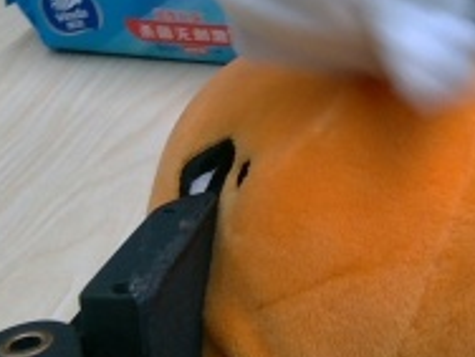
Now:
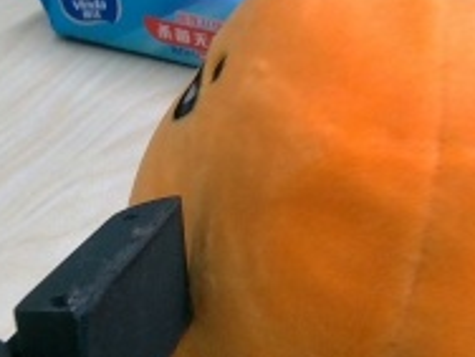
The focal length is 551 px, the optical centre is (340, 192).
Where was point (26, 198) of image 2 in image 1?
[33, 215]
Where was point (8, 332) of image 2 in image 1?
hidden
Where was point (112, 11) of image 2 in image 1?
[94, 18]
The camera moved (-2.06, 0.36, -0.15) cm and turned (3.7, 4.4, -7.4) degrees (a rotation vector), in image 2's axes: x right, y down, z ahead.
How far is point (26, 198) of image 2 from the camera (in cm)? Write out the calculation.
Same point in image 1: (33, 215)
Lens distortion: small
Corrected for the turn = (33, 215) rotated by (-3.7, -4.4, 7.4) degrees = (-29, 208)
Disparity in x = -29 - 26 = -55 px
Pixels from centre = -29 - 340 = -369 px
Depth = (focal length · move right - pixels from centre · move ahead) / disparity = (551 · (-2.06) - (-369) · (-0.15)) / (-55) = (-1135.06 - 55.35) / (-55) = -1190.41 / (-55) = 21.6 cm
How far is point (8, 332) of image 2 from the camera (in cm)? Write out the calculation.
Same point in image 1: hidden, so can't triangulate
Estimated depth ≈ 17.9 cm
